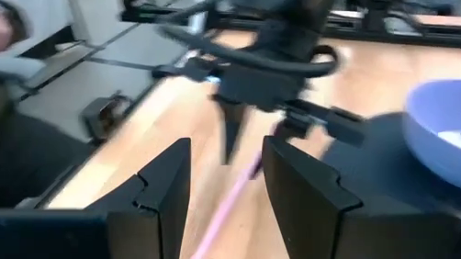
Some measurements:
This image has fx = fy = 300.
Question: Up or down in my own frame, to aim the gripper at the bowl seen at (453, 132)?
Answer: down

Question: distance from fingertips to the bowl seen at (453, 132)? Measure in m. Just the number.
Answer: 0.379

